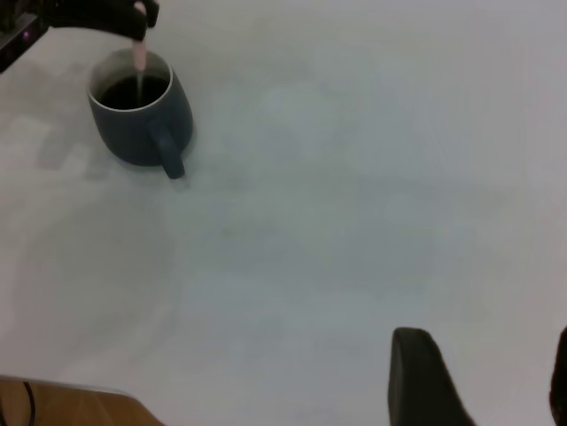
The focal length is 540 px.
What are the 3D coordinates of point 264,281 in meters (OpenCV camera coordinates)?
(-0.013, 0.060, 0.506)

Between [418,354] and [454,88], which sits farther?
[454,88]

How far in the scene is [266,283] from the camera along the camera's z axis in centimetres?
50.5

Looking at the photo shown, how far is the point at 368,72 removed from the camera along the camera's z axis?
0.636m

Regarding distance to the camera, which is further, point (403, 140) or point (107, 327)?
point (403, 140)

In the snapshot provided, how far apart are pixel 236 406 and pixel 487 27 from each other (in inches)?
21.11

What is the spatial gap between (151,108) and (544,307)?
0.402 meters

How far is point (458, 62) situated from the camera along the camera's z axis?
2.107 ft

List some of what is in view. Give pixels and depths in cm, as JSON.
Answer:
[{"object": "grey cup", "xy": [137, 115], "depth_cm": 49.9}]

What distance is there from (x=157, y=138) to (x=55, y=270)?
157mm

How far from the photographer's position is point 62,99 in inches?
24.19

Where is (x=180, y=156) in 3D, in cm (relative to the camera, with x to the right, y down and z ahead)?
(-9.8, -6.1, 53.9)

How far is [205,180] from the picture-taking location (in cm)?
56.2

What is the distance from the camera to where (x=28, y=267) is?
0.513m

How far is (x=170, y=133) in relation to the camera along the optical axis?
53.1 centimetres

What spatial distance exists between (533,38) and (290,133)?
0.331 metres

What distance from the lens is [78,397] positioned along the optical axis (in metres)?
0.458

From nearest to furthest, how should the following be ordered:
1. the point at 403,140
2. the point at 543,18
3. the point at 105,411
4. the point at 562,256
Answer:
1. the point at 105,411
2. the point at 562,256
3. the point at 403,140
4. the point at 543,18
